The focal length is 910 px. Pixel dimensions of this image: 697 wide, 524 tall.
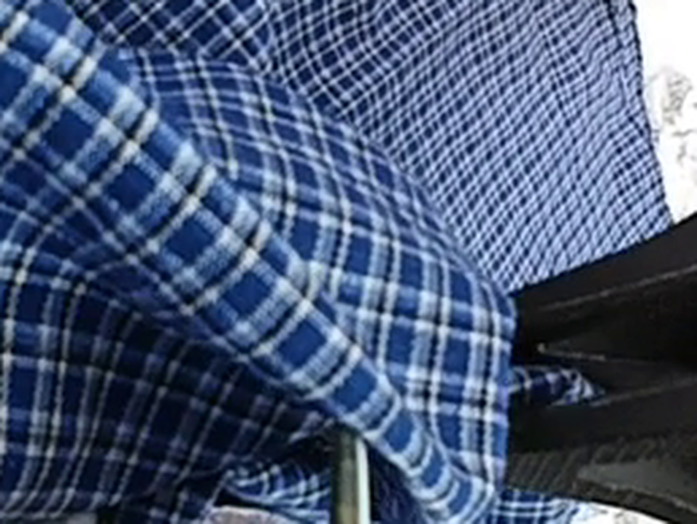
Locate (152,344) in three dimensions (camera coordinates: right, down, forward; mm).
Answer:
(-23, 10, 106)

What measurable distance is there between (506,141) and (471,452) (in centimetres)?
18.5

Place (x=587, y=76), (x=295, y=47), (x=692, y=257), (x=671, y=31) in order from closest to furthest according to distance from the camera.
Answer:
(x=692, y=257), (x=295, y=47), (x=587, y=76), (x=671, y=31)

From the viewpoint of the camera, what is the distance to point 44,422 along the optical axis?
0.096 m

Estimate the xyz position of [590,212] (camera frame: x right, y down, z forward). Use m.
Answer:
(0.089, -0.019, 0.329)

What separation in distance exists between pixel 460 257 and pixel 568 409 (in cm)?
2.7

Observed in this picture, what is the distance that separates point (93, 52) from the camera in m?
0.078

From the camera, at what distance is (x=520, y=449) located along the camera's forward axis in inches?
4.85

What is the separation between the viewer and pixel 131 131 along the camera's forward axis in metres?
0.079

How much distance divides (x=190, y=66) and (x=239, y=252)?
4.3cm

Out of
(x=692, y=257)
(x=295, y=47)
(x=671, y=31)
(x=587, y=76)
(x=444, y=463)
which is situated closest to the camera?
(x=444, y=463)

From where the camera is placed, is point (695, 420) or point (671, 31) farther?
point (671, 31)

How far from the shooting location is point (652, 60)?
1.285ft

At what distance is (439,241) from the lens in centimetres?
11.7

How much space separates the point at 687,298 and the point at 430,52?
0.414ft

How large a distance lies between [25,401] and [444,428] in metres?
0.050

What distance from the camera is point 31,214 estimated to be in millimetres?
86

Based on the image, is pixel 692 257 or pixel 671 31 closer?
pixel 692 257

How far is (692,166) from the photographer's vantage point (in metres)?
0.434

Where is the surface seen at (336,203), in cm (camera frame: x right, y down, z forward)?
(-0.1, -0.7, 10.5)

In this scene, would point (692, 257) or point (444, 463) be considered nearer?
point (444, 463)

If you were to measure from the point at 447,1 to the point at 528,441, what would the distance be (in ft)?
0.530

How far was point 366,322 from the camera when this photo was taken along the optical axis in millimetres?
102
